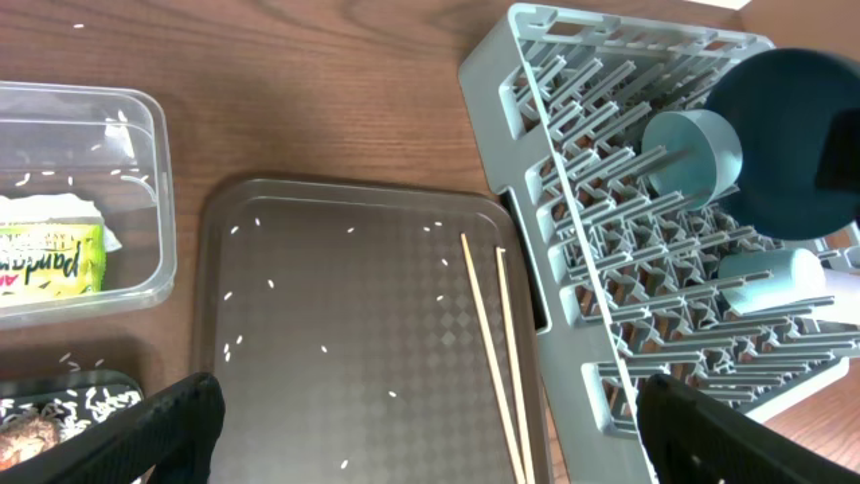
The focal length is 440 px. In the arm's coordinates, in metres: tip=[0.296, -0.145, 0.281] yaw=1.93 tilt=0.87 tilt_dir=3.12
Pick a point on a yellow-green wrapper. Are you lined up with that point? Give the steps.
Yellow-green wrapper: at (51, 253)
Spot straight below the gripper: (282, 392)
Offset right in the picture ≈ -0.157 m
Offset up in the picture ≈ 0.083 m
Picture right, in the arm's axes = (cos(yaw), sin(yaw)) = (cos(1.93), sin(1.93)) = (-0.352, 0.936)
Picture up, in the arm's axes = (-sin(yaw), cos(yaw)) = (-0.936, -0.352)
Move = offset right × picture right + offset up × picture up = -0.157 × (-0.352, 0.936) + 0.083 × (-0.936, -0.352) = (-0.022, -0.176) m
Target = tip + move = (0.296, -0.145) + (-0.022, -0.176) = (0.274, -0.321) m
Distance to move = √((-0.022)² + (-0.176)²) = 0.177 m
Lined up (within 0.02 m)? 0.177 ≥ 0.02, so no
